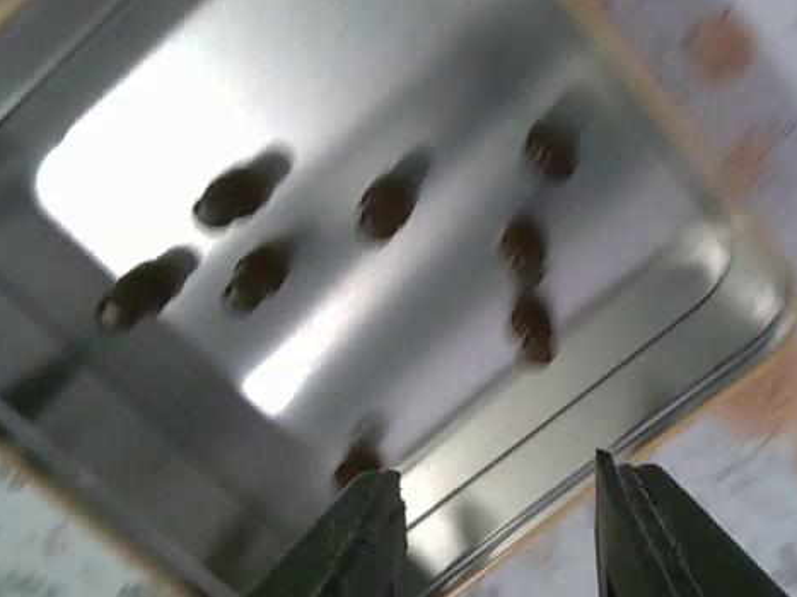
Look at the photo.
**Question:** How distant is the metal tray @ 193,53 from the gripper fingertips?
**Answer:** about 17.1 centimetres

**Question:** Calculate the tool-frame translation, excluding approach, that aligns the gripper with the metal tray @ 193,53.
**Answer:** left: 9.4 centimetres; up: 3.2 centimetres

